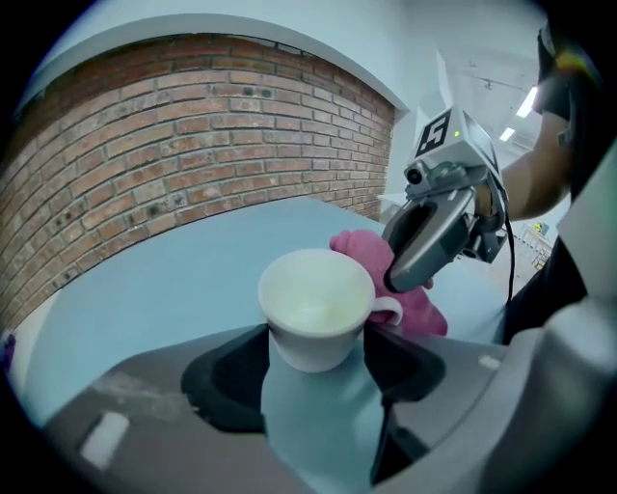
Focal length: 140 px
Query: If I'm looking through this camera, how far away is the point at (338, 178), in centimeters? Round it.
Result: 75 cm
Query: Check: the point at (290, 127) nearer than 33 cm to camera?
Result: No
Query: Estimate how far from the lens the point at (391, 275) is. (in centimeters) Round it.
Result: 9 cm
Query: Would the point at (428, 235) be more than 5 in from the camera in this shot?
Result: No
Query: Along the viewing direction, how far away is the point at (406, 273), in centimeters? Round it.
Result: 9 cm
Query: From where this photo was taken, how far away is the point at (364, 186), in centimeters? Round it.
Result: 93 cm
